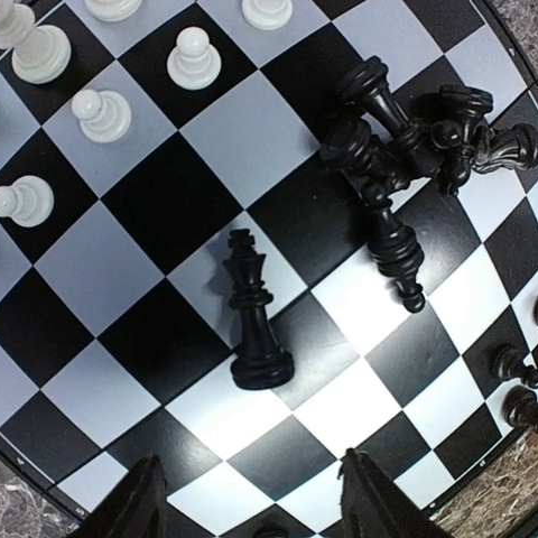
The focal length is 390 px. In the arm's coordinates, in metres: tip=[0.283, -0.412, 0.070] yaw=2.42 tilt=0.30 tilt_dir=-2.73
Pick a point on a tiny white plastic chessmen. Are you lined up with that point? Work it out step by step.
Tiny white plastic chessmen: at (26, 201)
Going straight down, the gripper lands at: (240, 412)
Gap right in the image ≈ -0.062 m
Gap up in the image ≈ 0.075 m
Image right, in the arm's axes = (cos(yaw), sin(yaw)) = (cos(2.42), sin(2.42)) = (-0.751, 0.661)
Image up, in the arm's axes = (-sin(yaw), cos(yaw)) = (-0.661, -0.751)
Move = gap right × image right + gap up × image up = -0.062 × (-0.751, 0.661) + 0.075 × (-0.661, -0.751) = (-0.003, -0.097) m
Goal = tip + move = (0.283, -0.412) + (-0.003, -0.097) = (0.280, -0.509) m
Distance to move = √((-0.003)² + (-0.097)²) = 0.097 m
Lined up (within 0.02 m)? 0.097 ≥ 0.02, so no
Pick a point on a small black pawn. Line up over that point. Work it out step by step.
Small black pawn: at (521, 411)
Going straight down, the gripper lands at: (240, 412)
Gap right in the image ≈ 0.124 m
Gap up in the image ≈ -0.017 m
Image right, in the arm's axes = (cos(yaw), sin(yaw)) = (cos(2.42), sin(2.42)) = (-0.751, 0.661)
Image up, in the arm's axes = (-sin(yaw), cos(yaw)) = (-0.661, -0.751)
Move = gap right × image right + gap up × image up = 0.124 × (-0.751, 0.661) + (-0.017) × (-0.661, -0.751) = (-0.082, 0.095) m
Goal = tip + move = (0.283, -0.412) + (-0.082, 0.095) = (0.201, -0.317) m
Distance to move = √((-0.082)² + 0.095²) = 0.125 m
Already lined up (within 0.02 m)? 0.125 ≥ 0.02, so no
